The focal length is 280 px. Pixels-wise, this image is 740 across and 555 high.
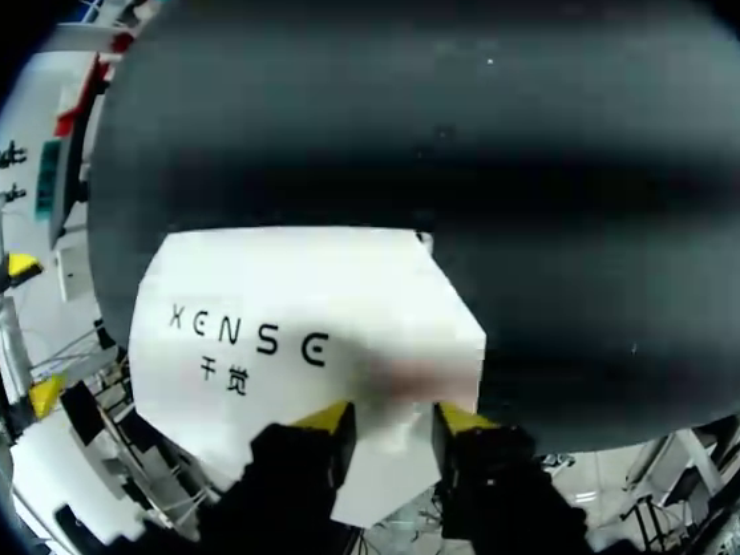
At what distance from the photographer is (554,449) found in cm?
15.3

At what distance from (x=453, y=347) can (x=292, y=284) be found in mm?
91

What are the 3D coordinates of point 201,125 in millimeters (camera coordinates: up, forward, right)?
(149, 203, -164)

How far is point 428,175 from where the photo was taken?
15.3 centimetres

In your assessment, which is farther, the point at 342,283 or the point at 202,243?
the point at 202,243

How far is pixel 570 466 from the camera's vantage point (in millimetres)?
862

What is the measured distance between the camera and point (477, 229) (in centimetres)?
14.9

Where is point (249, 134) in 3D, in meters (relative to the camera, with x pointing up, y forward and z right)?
(0.115, 0.187, -0.098)

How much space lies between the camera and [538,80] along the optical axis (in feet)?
0.383

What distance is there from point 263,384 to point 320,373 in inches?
1.50

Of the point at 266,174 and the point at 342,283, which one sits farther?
the point at 266,174

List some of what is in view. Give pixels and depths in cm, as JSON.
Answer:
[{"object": "lid", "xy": [306, 315], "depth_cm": 14.5}]

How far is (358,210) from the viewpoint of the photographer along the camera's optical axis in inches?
6.69

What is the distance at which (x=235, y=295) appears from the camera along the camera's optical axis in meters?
0.159

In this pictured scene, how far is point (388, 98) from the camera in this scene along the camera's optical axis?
0.150 m

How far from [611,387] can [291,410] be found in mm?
218

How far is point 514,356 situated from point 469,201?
0.100 meters
